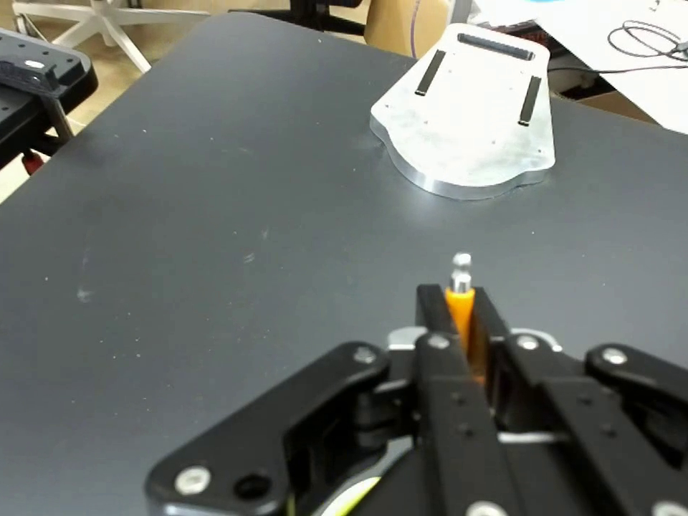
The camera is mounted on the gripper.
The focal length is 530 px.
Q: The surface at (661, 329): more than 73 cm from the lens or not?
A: nope
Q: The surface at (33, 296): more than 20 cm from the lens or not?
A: yep
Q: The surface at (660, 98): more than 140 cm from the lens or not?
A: nope
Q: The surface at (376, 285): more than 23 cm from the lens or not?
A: yep
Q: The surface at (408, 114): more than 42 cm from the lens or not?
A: yep
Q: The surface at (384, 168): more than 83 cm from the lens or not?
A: nope
